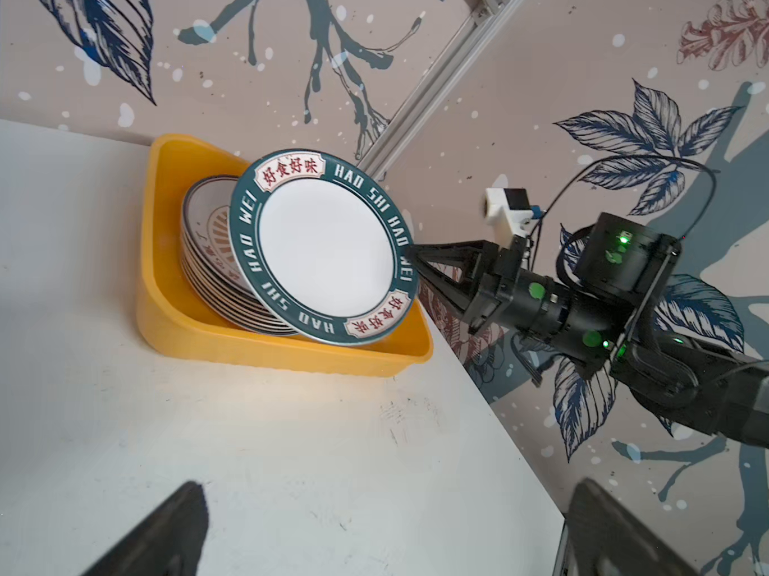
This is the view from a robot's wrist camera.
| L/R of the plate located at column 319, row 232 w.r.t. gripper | left |
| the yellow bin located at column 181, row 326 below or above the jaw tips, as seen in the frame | above |
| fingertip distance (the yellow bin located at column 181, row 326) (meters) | 0.248 |
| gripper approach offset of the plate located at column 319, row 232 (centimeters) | 27.1 |
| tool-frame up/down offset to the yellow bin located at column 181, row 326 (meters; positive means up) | -0.069 |
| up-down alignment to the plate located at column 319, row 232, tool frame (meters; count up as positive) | -0.031 |
